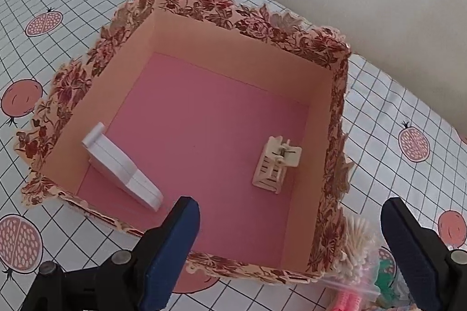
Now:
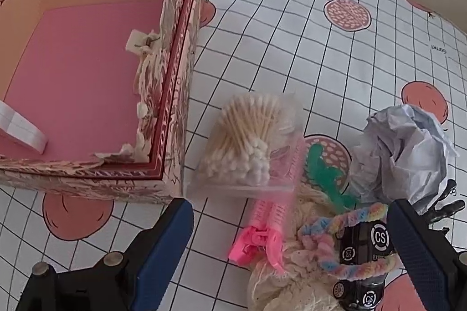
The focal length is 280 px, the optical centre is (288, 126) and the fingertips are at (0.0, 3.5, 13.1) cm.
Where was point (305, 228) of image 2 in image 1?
out of view
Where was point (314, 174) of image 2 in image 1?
[378, 277]
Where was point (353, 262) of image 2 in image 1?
out of view
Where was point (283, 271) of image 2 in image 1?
out of view
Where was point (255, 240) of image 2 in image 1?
out of view
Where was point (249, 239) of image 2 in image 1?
out of view
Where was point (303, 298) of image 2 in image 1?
out of view
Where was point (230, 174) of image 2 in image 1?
[332, 274]
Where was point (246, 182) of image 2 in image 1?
[340, 280]
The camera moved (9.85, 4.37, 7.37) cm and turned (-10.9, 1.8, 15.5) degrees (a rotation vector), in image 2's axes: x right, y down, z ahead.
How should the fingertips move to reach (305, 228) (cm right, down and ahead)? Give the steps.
In image 1: out of view, so can't triangulate
Estimated depth ≈ 17.6 cm
Right of the camera ≈ 1.1 cm
Down from the camera ≈ 6.7 cm
From the fingertips = (right, down, depth) - fingertips = (1.1, 6.7, 17.6) - (0.0, 3.5, 13.1) = (1.1, 3.2, 4.5) cm
Between the fingers? no
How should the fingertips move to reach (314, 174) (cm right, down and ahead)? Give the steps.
In image 1: (378, 277)
Lens distortion: too large to triangulate
Estimated depth ≈ 21.2 cm
Right of the camera = (x - centre x) · depth / focal length = (314 - 288) · 21.2 / 280 = 2.0 cm
Down from the camera = (y - centre y) · depth / focal length = (174 - 126) · 21.2 / 280 = 3.6 cm
From the fingertips = (right, down, depth) - fingertips = (2.0, 3.6, 21.2) - (0.0, 3.5, 13.1) = (2.0, 0.1, 8.1) cm
Between the fingers? no
